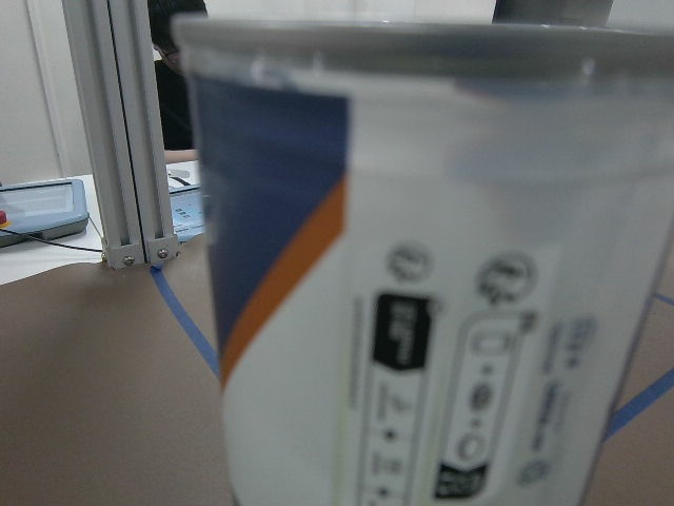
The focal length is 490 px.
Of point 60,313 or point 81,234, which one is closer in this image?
point 60,313

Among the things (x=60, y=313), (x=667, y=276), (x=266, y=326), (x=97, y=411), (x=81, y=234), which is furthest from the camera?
(x=81, y=234)

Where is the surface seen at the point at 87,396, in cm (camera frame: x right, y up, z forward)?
(-16.7, -9.5, 32.6)

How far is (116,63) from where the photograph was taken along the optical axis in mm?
413

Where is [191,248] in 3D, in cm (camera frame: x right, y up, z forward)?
(-15.7, 0.7, 52.7)

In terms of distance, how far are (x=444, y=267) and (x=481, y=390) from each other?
0.04m

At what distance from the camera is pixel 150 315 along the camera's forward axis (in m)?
0.41

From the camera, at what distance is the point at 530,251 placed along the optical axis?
0.15 metres

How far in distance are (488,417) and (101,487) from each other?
217 mm

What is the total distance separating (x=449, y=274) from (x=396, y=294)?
0.053 feet

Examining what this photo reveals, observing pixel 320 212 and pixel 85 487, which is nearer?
pixel 320 212

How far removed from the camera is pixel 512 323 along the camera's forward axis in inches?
6.11

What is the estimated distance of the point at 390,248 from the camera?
0.451ft

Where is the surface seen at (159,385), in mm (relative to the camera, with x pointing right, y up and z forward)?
(-123, -90, 339)

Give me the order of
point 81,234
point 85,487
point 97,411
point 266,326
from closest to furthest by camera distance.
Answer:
point 266,326 < point 85,487 < point 97,411 < point 81,234

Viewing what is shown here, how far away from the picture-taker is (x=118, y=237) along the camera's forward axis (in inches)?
18.32

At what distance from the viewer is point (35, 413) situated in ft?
1.02

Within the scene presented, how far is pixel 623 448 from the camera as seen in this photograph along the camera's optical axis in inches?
11.81

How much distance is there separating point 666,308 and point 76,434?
1.616ft

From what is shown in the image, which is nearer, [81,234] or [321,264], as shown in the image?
[321,264]

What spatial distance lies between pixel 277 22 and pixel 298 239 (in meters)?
0.07

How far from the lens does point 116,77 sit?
1.357 ft
